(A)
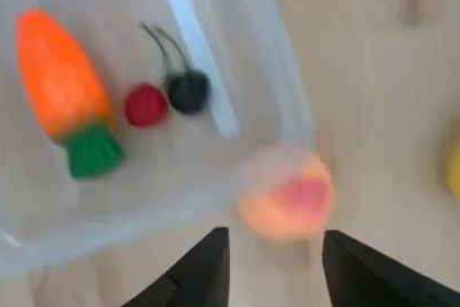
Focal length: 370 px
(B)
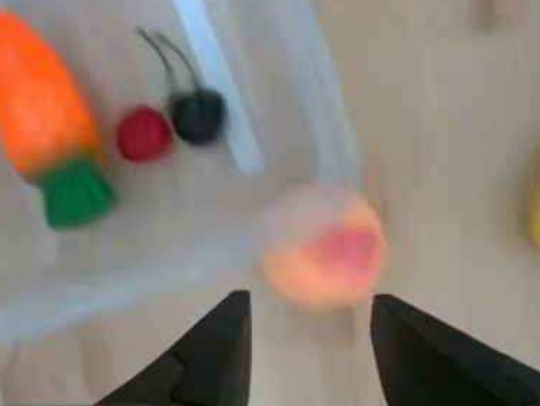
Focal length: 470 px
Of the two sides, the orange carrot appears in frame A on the left.
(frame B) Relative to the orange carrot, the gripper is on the right.
